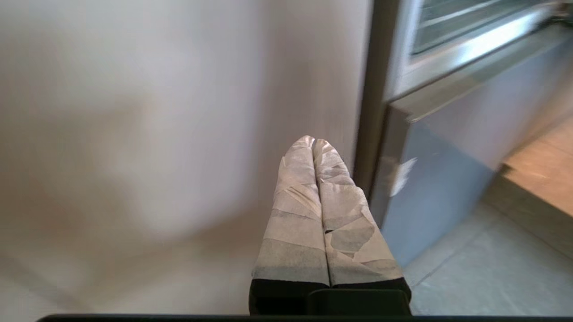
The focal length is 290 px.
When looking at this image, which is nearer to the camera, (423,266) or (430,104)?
(430,104)

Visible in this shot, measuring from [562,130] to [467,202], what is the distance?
3.189ft

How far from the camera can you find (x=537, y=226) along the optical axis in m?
1.143

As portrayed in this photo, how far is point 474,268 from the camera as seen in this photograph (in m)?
1.053

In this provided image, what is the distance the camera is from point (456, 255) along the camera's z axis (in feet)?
3.585

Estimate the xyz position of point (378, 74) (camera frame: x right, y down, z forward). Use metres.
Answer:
(0.149, -0.147, 0.469)

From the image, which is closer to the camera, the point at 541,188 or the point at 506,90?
the point at 506,90

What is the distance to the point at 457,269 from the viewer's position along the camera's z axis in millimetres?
1056

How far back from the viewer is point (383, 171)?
1.841ft

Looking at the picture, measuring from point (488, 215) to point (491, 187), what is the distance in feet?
0.525

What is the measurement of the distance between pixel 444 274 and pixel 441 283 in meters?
0.037

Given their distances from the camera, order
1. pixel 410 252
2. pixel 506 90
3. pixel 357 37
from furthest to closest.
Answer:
pixel 410 252 → pixel 506 90 → pixel 357 37

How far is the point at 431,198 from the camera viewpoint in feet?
2.441

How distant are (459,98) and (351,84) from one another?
20.5 cm

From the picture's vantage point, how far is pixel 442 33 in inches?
19.91

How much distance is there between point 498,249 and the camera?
3.593 ft

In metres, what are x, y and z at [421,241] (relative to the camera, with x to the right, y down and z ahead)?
(0.457, 0.257, 0.976)

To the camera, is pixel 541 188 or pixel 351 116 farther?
pixel 541 188

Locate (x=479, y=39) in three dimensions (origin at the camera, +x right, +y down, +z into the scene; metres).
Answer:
(0.367, -0.239, 0.546)

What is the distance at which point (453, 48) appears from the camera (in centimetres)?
51.4

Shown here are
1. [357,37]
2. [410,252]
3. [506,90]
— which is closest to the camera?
[357,37]

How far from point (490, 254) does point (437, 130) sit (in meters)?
0.852

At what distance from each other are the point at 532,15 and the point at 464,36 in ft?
0.691
